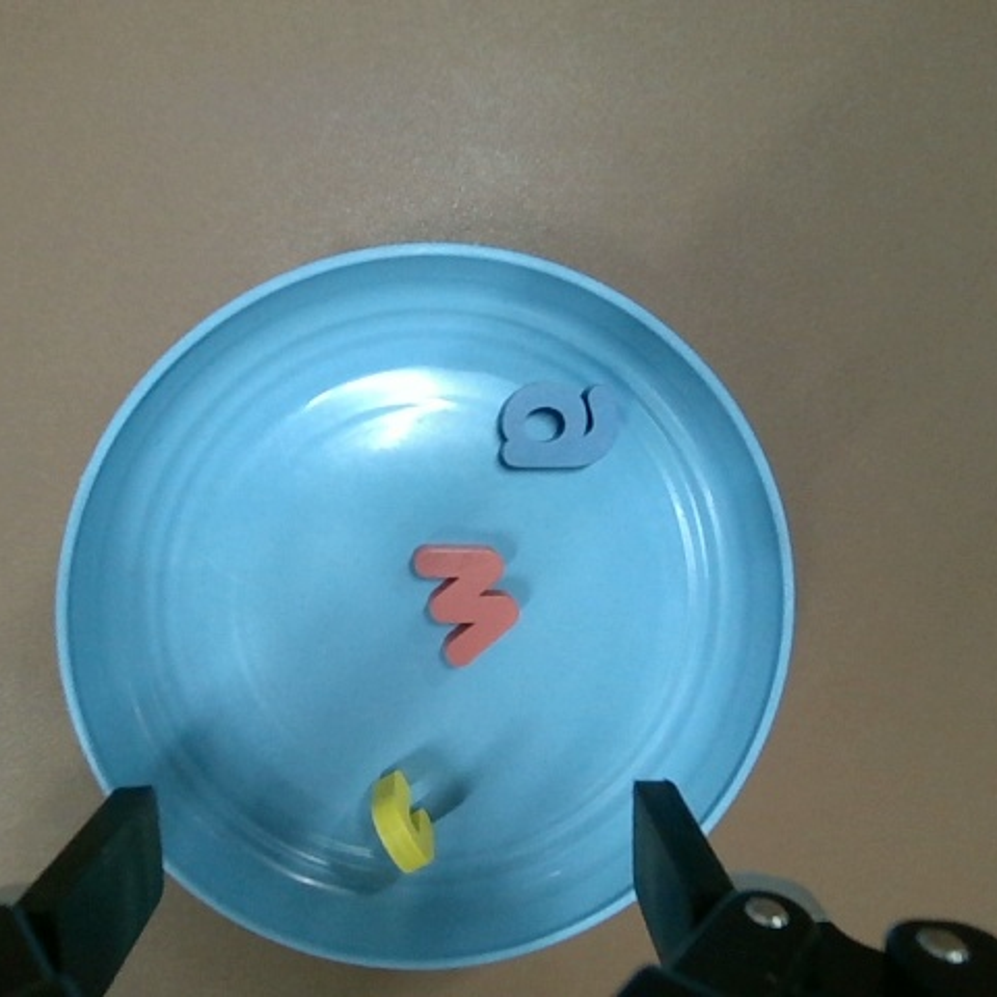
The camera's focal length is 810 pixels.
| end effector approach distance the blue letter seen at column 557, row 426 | 8 cm |
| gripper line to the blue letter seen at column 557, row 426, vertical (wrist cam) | 7 cm up |
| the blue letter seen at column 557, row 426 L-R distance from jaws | 4 cm to the right |
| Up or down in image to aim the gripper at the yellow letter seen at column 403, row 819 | down |
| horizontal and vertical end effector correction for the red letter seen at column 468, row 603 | 2 cm to the right; 2 cm up |
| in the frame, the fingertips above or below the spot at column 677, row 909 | above |
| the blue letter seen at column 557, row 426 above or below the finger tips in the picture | above |
